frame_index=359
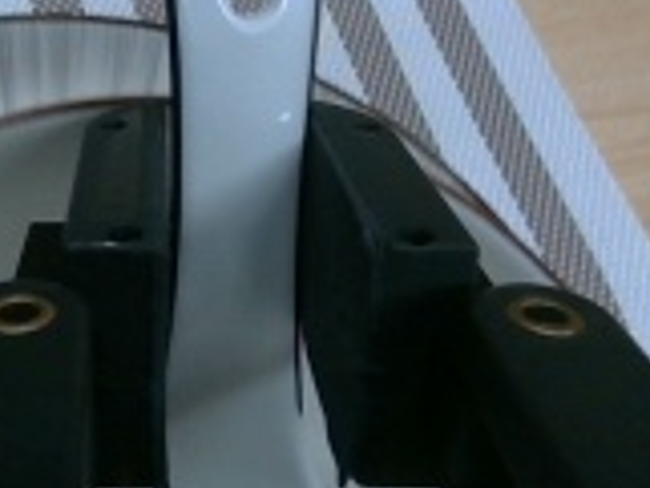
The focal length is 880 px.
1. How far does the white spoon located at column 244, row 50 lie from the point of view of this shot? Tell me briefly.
Depth: 8.8 cm.
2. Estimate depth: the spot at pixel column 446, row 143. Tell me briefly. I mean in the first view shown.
I'd estimate 20.5 cm.
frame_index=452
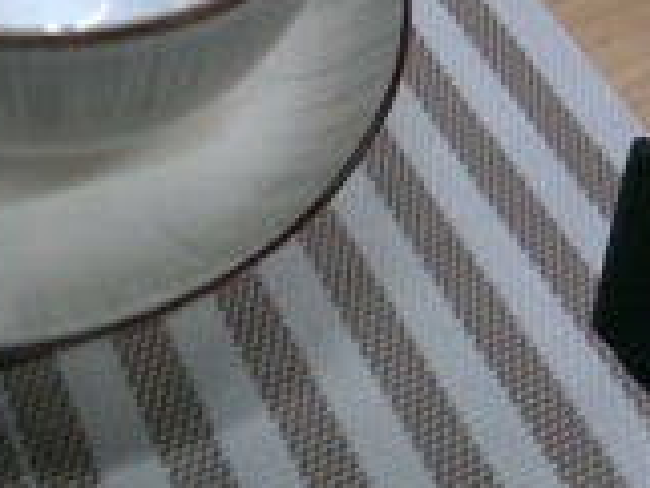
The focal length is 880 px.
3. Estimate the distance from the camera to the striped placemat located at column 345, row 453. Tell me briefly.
I'd estimate 17.3 cm.
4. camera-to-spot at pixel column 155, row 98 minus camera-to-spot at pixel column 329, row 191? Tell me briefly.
Something like -2.7 cm.
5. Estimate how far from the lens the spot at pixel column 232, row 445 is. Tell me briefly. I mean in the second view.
16.8 cm from the camera.
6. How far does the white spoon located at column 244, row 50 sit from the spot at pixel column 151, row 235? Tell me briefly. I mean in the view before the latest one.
About 2.3 cm.
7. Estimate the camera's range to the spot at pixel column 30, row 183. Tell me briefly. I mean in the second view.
Depth: 17.5 cm.
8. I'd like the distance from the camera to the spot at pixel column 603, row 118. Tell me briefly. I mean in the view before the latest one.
I'd estimate 22.1 cm.
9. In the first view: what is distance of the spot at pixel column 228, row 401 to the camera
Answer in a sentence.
The spot at pixel column 228, row 401 sits about 10.2 cm away.
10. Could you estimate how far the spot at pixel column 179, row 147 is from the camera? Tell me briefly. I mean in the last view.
That's 18.7 cm.
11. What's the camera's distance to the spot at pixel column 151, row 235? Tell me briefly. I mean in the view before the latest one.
Depth: 7.8 cm.
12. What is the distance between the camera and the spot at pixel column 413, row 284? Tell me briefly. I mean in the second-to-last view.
Roughly 8.0 cm.
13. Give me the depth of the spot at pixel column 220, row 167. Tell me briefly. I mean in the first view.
It's 9.4 cm away.
